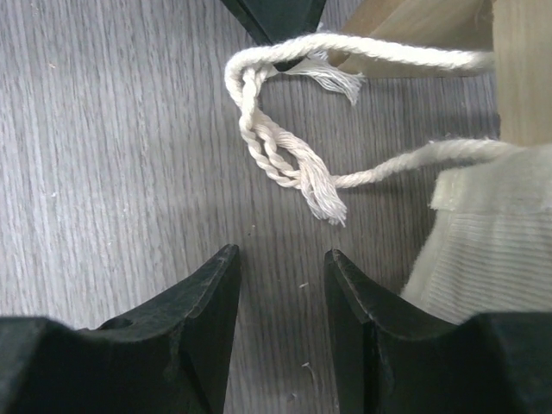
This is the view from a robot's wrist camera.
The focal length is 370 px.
What depth does the camera see the surface at <137, 234> at (metres)? 0.145 m
What depth does the camera see the surface at <423, 109> at (metres)? 0.166 m
What depth does the camera see the surface at <183, 346> at (metres)? 0.068 m
What depth does the camera see the surface at <58, 135> at (metres)? 0.140 m
What depth does the camera see the surface at <352, 317> at (metres)? 0.083 m
What depth does the camera see the surface at <326, 174> at (metres)? 0.156 m
Would you say the surface at <360, 166> sits under 0.1 m away from the camera? Answer yes or no. no
Please give distance of the surface at <326, 174> from the surface at <183, 346>. Measure in metres. 0.103 m
